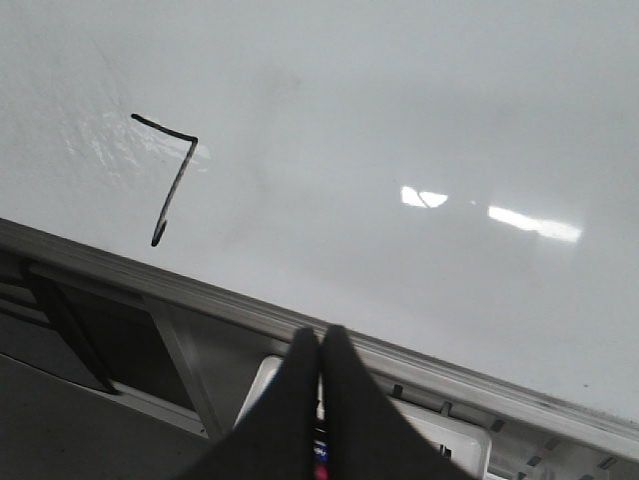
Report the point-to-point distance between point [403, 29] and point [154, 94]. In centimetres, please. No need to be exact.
16 centimetres

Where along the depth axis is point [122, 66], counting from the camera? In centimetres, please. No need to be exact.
31 centimetres

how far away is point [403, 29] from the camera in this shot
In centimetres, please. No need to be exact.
26 centimetres

